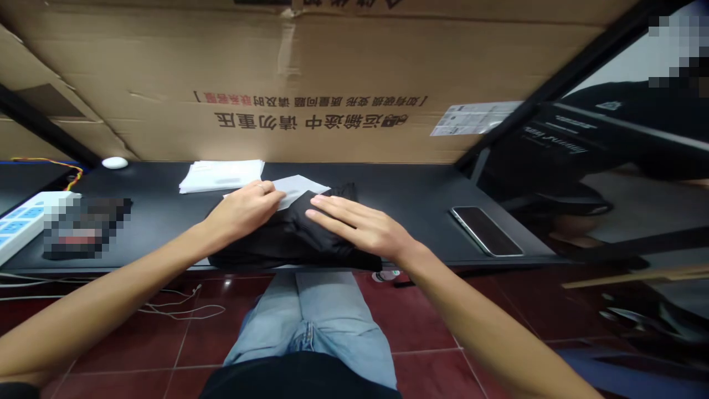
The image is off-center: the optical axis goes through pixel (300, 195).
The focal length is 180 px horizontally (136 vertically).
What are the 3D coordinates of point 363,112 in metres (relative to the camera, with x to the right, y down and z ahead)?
(0.147, -0.259, 0.415)

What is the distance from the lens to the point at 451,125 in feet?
1.551

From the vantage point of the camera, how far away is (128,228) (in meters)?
0.418

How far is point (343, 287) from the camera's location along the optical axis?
387mm

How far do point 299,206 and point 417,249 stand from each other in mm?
184

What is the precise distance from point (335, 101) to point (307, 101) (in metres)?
0.062

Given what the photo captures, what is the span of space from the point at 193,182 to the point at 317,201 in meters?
0.364

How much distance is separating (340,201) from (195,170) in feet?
1.423

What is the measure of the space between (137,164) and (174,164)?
11.2cm

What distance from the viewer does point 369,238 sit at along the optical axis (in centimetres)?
21.1

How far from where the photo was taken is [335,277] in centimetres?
40.7

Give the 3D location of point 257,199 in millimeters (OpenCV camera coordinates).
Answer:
(-60, 7, 249)

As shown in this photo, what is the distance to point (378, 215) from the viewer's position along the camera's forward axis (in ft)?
0.776

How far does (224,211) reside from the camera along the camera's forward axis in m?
0.247

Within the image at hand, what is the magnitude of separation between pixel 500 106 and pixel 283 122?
1.725 ft

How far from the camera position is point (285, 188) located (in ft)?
1.214

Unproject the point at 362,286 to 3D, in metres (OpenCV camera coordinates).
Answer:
(0.377, 0.723, 1.071)

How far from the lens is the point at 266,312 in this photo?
37.5cm
